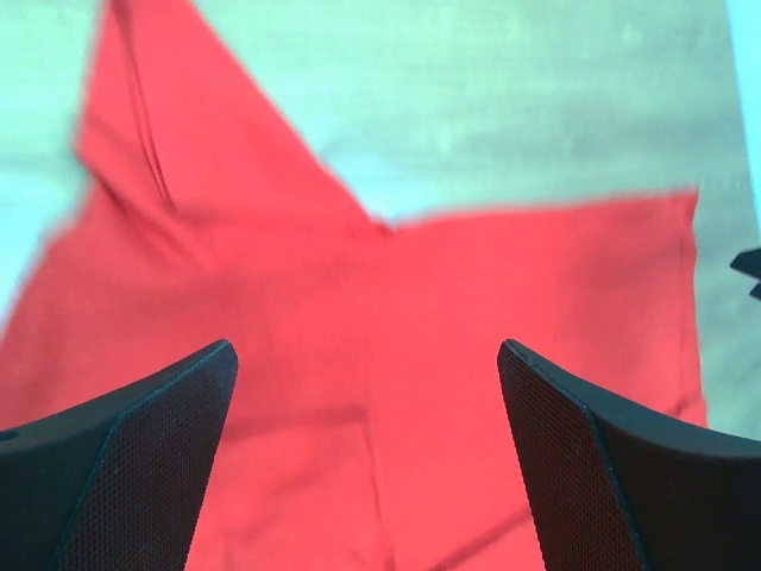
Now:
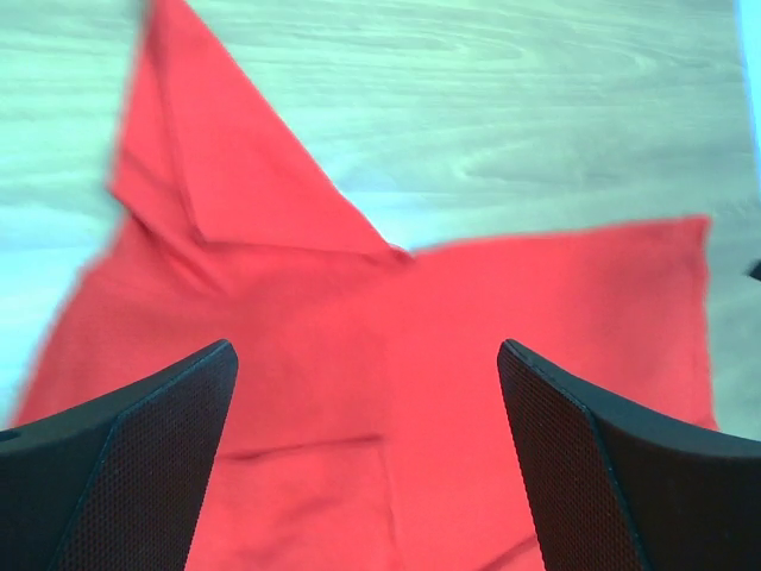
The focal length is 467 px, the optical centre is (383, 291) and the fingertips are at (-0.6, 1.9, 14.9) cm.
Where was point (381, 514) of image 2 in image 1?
[366, 490]
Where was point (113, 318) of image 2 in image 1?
[81, 289]
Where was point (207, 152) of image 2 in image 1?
[179, 119]
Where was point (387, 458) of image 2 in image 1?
[371, 435]
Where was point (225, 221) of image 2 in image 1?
[200, 191]
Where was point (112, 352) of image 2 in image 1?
[82, 327]
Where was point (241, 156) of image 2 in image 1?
[216, 123]
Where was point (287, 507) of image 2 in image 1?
[269, 481]
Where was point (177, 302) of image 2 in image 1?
[150, 273]
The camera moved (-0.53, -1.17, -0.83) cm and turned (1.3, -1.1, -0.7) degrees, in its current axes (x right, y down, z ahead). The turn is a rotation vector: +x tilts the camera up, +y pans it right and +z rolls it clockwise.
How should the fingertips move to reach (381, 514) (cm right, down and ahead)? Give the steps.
Match in image 1: (366, 490)
Lens distortion: small
With the camera's turn undone = (366, 490) rotated by (-1.3, 1.1, 0.7) degrees = (372, 502)
Parallax in y = 502 - 514 = -12 px
Pixels from centre = 502 - 291 = 211 px
Depth = (focal length * move down - pixels from centre * move ahead) / parallax = (467 * (-1.17) - 211 * (-0.83)) / (-12) = (-546.39 - (-175.13)) / (-12) = -371.26 / (-12) = 30.9 cm
Right of the camera: about -0.2 cm
Down from the camera: about 14.9 cm
Offset = (right, down, depth) - fingertips = (-0.2, 14.9, 30.9) - (-0.6, 1.9, 14.9) = (0.4, 13.0, 16.0) cm
If I closed now, would that point be between the fingertips? no
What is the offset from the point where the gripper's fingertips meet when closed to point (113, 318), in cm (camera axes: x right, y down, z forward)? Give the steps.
Match in image 1: (81, 289)
Lens distortion: small
With the camera's turn undone = (81, 289) rotated by (-1.3, 1.1, 0.7) degrees = (94, 296)
Parallax in y = 296 - 318 = -22 px
Pixels from centre = 296 - 291 = 5 px
Depth = (focal length * move down - pixels from centre * move ahead) / parallax = (467 * (-1.17) - 5 * (-0.83)) / (-22) = (-546.39 - (-4.15)) / (-22) = -542.24 / (-22) = 24.6 cm
Right of the camera: about -14.4 cm
Down from the camera: about 1.4 cm
Offset = (right, down, depth) - fingertips = (-14.4, 1.4, 24.6) - (-0.6, 1.9, 14.9) = (-13.8, -0.5, 9.7) cm
If I closed now, would that point be between the fingertips? no
